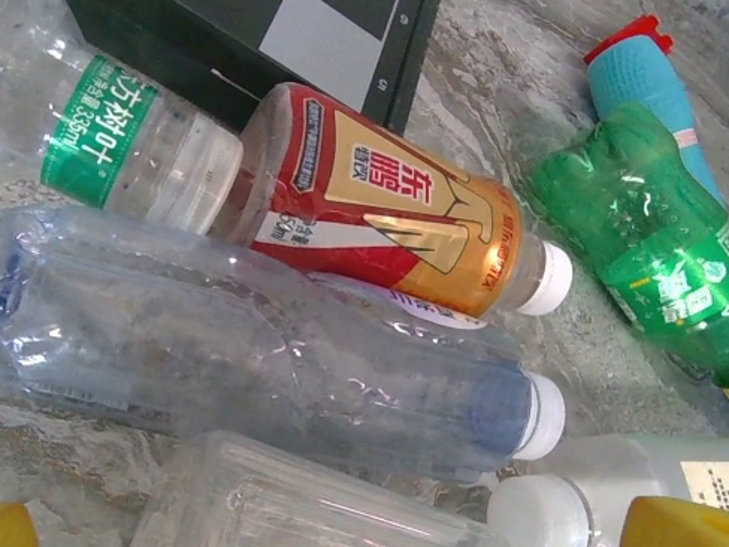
Q: Which of left or right would make the claim 'the white-labelled bottle at (x=559, y=514) isn't on the gripper's ___' a lie, judging by the camera view?
A: right
Q: If sunlight bounced off a mirror at the white-labelled bottle at (x=559, y=514) and landed on the green bottle at (x=686, y=275), which way in the frame would the reflected light travel, right or left?
A: right
Q: Suppose the robot wants the green bottle at (x=686, y=275) dead centre in its view. Should it rotate the camera left or right?
A: right
